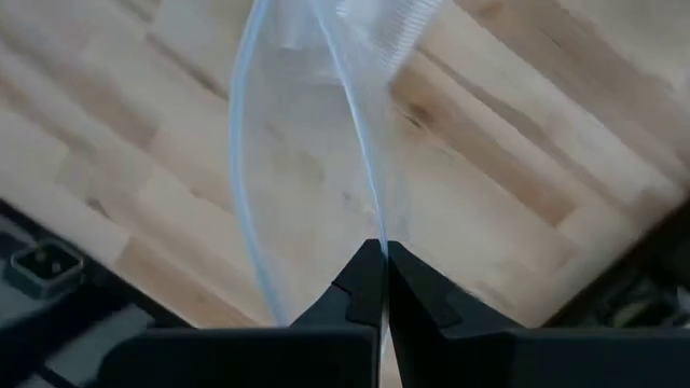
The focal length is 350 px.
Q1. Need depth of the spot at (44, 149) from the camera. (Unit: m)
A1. The range from the camera to the spot at (44, 149) is 0.342 m.

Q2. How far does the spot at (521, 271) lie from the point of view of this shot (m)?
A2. Seen from the camera, the spot at (521, 271) lies at a depth of 0.323 m.

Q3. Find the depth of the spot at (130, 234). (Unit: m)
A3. The spot at (130, 234) lies at roughly 0.357 m from the camera.

